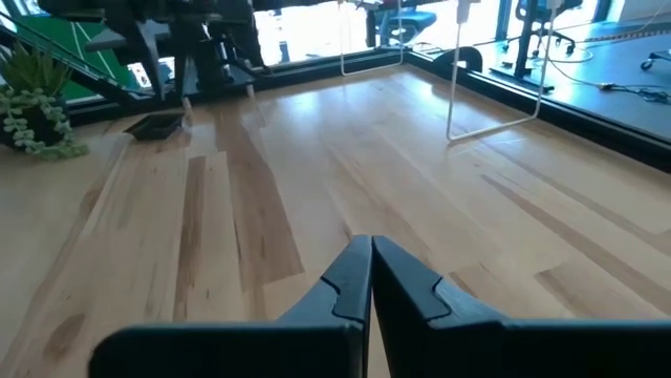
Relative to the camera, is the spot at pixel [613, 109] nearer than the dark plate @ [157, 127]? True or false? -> False.
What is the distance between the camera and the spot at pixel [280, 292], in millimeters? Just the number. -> 225
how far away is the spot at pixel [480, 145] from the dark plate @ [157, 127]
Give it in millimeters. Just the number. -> 424
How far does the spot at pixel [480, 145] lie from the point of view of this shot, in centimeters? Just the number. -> 36.9
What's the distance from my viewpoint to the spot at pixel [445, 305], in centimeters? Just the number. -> 6.4
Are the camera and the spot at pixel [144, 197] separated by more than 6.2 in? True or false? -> True.
